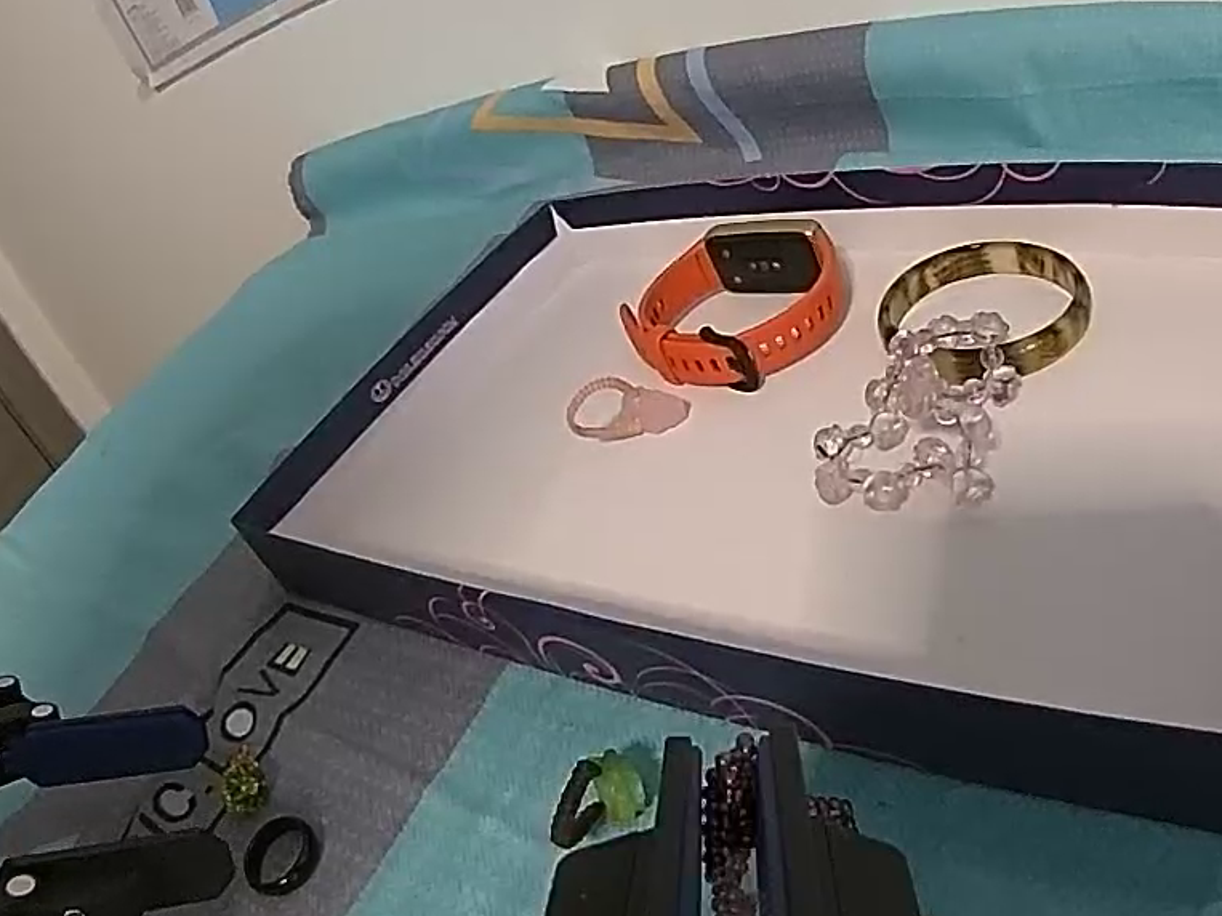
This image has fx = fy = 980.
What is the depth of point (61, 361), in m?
1.238
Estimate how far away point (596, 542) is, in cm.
26.1
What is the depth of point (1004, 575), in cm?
20.7
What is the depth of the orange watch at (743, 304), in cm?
30.6
